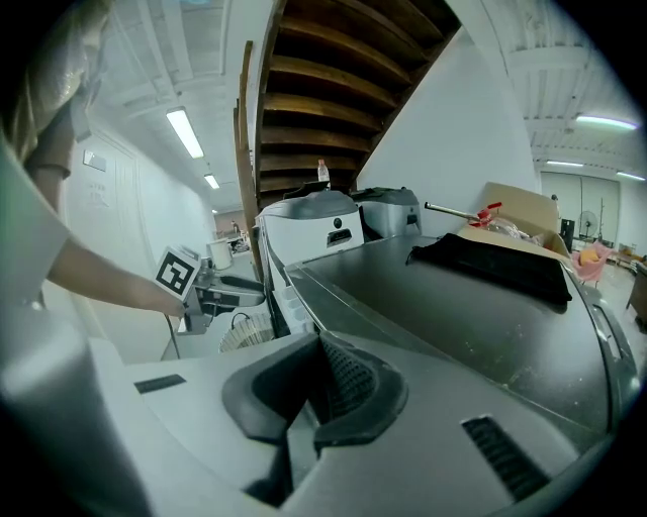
> Estimate depth: point (x=282, y=272). Measure in metres.
0.75 m
> Can you measure point (x=434, y=230) to point (x=332, y=346) in metres?
1.57 m
> What is the depth value of point (x=345, y=143) in metres?
1.31 m
> I'd like the distance from the camera to point (x=203, y=138). Measure in metres.
1.67 m
> Would you say point (x=332, y=346) or point (x=202, y=190) is farther from the camera?
point (x=202, y=190)
> Check if point (x=277, y=207) is closer to camera than point (x=434, y=230). Reply YES or NO.
YES
